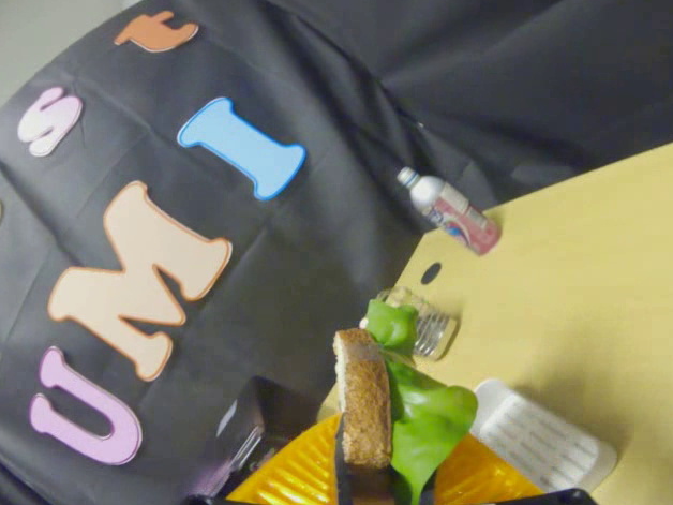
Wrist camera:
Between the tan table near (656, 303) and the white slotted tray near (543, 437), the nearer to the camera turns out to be the white slotted tray.
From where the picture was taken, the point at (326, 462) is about 9.0 cm away.
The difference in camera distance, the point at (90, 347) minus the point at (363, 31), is -13.1 cm.
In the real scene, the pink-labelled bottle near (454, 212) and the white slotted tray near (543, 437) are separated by 37.5 cm, point to point.
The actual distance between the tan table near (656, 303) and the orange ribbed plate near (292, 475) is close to 30.6 cm.
